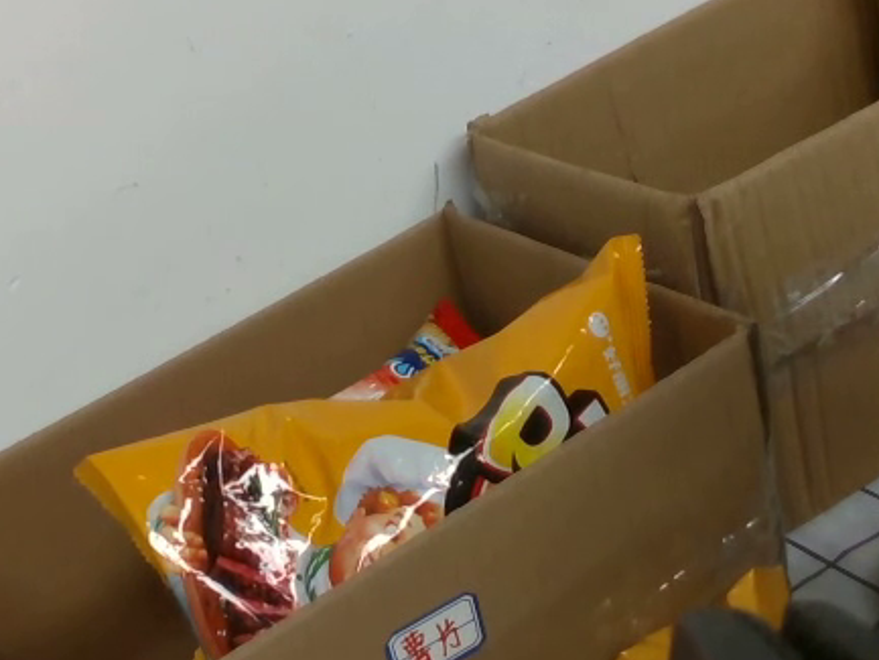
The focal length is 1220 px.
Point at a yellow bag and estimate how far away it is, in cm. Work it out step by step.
Location: (258, 510)
Endpoints: (149, 559), (648, 352)
Span in the image = √((648 − 149)² + (559 − 352)²) = 540 px
Physical span ≈ 21.5 cm
Distance = focal length × physical span / span in the image = 1220 × 21.5 / 540 = 48.6 cm
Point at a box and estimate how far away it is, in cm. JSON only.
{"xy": [756, 137], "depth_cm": 70.3}
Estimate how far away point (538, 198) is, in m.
0.584
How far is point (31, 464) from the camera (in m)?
0.574
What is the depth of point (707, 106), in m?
0.682
